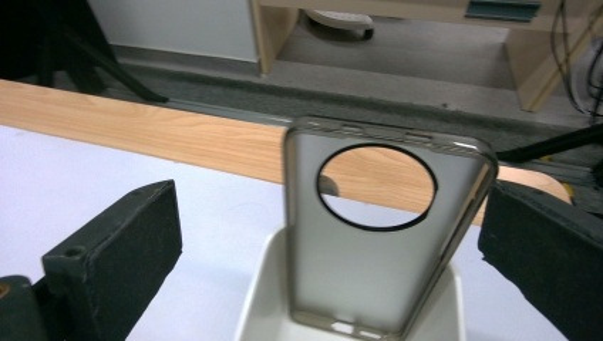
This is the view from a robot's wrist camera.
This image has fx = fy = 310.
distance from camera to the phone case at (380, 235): 151 mm
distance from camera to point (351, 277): 178 mm
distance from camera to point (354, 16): 1605 mm
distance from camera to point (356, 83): 1456 mm
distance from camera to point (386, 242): 152 mm
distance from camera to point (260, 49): 1402 mm
